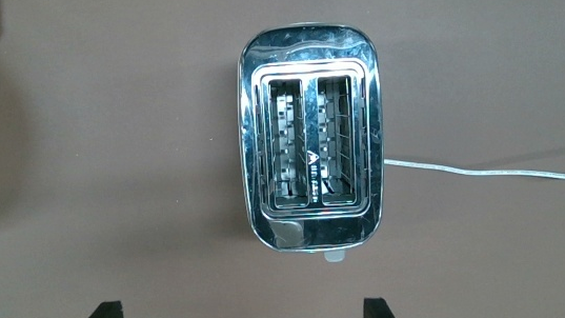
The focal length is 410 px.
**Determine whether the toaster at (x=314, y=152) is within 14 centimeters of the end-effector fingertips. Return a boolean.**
False

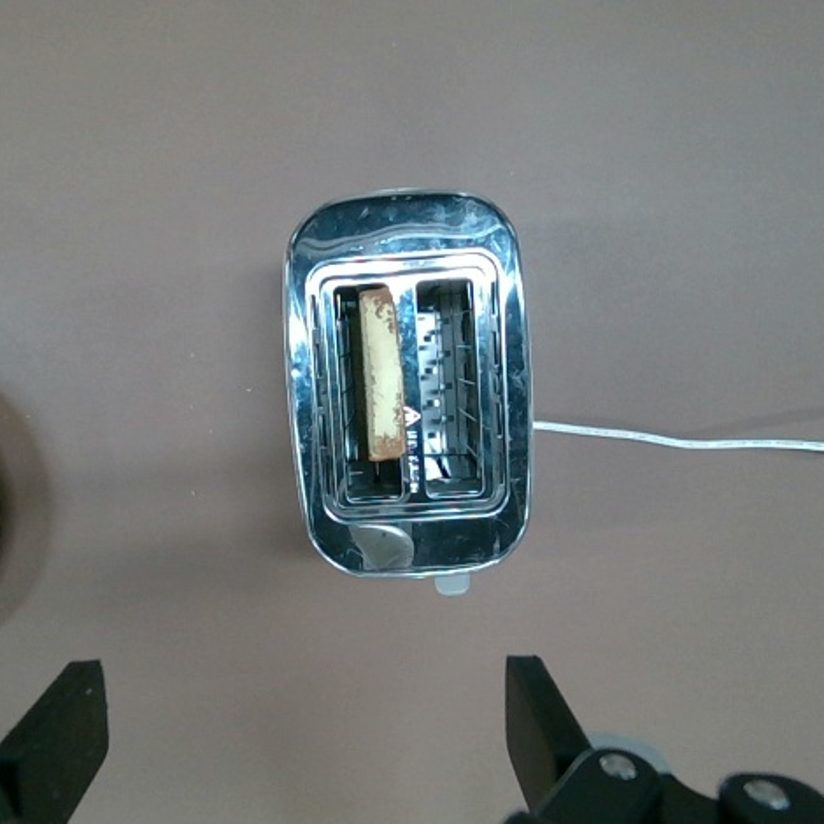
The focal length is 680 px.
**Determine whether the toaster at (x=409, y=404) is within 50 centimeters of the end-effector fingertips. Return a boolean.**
True

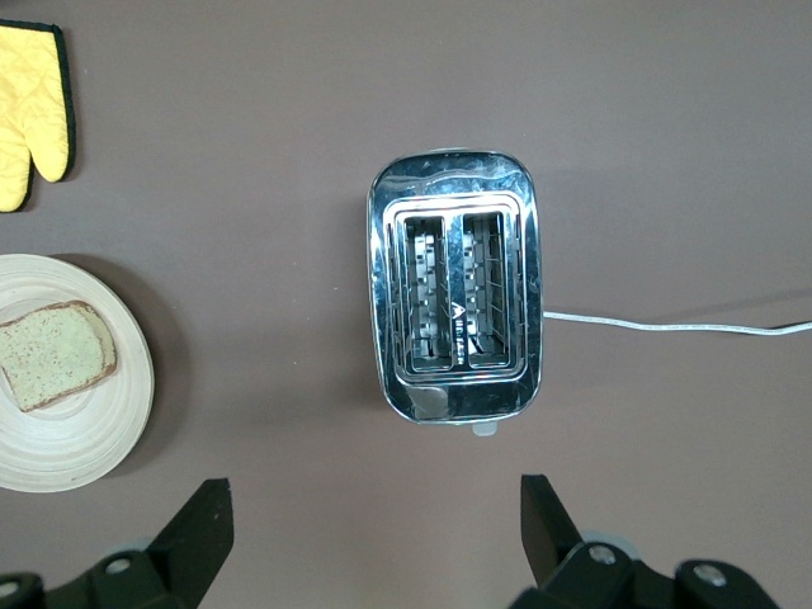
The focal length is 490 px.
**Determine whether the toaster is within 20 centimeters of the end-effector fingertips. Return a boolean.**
False

